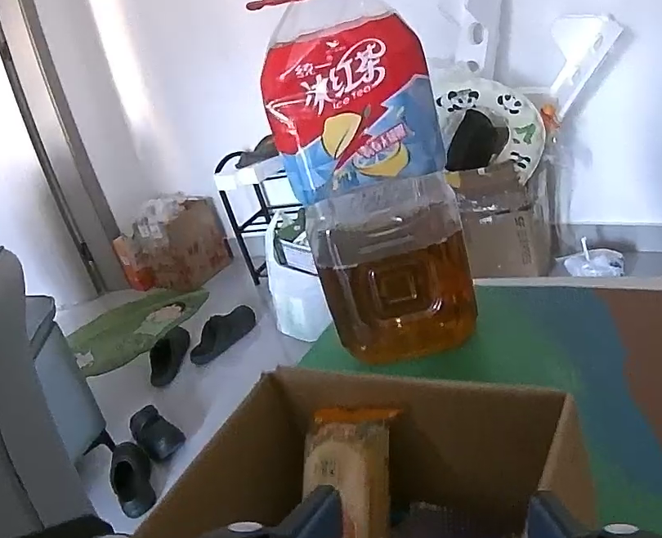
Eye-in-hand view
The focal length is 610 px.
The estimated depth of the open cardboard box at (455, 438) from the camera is 10.4 inches.
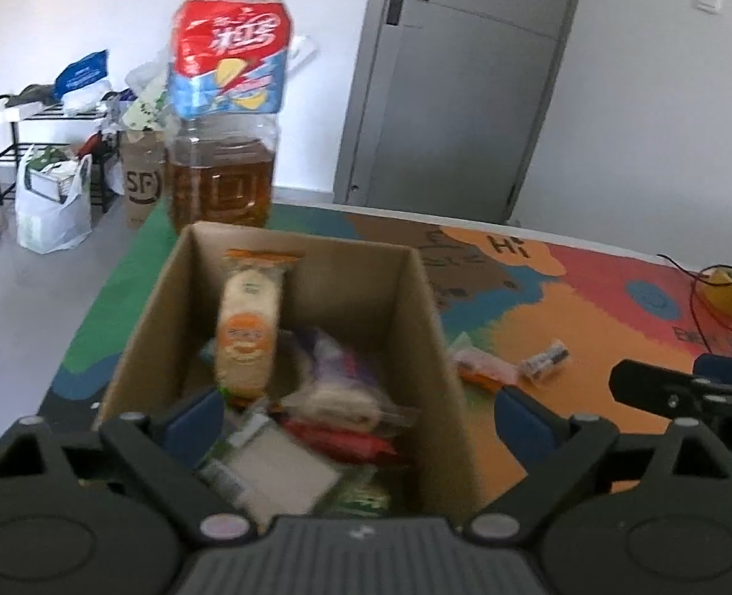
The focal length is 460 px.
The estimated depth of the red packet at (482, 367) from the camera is 14.1 inches.
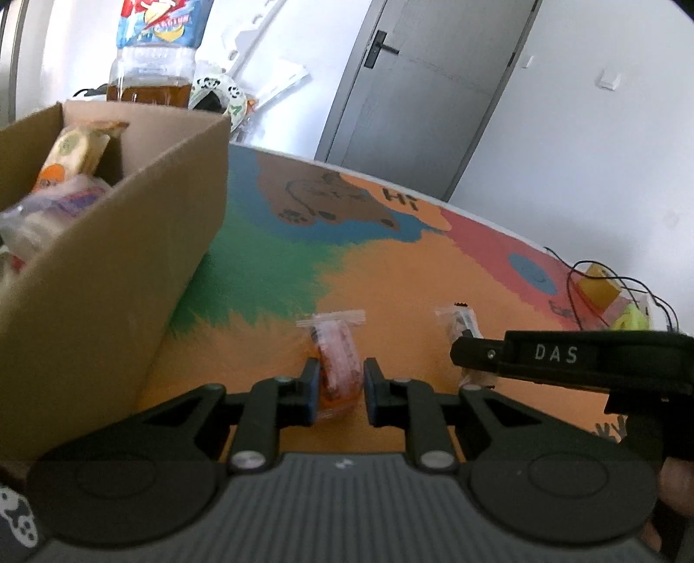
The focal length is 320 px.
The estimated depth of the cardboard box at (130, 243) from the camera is 3.5 inches.
